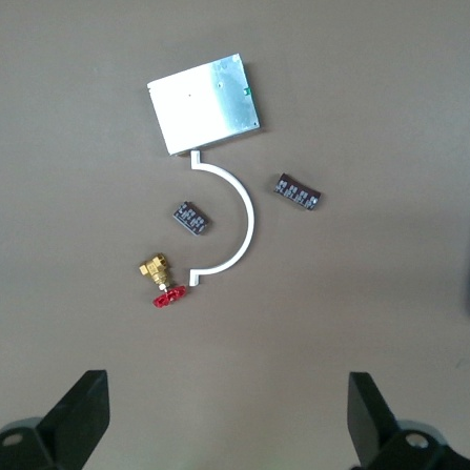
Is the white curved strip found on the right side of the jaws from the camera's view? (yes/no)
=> no
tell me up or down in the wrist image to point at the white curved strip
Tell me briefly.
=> In the picture, up.
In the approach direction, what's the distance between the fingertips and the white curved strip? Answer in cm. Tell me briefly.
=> 42.2 cm ahead.
